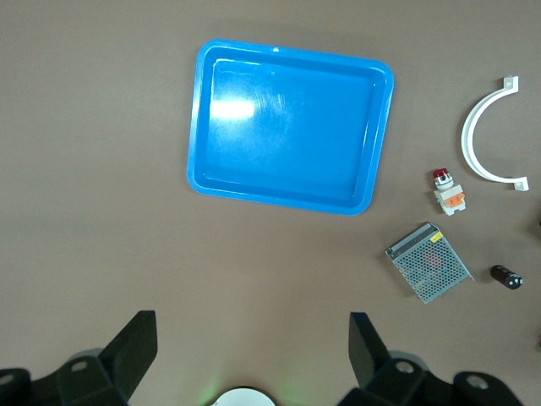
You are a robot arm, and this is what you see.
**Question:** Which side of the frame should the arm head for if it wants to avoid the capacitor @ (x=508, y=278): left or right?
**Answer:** left

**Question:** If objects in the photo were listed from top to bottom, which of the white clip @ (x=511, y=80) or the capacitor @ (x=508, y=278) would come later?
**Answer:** the capacitor

